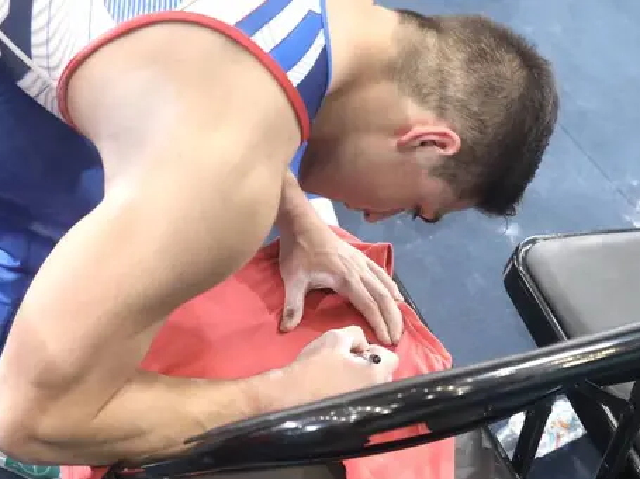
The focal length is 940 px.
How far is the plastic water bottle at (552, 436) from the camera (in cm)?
168.0
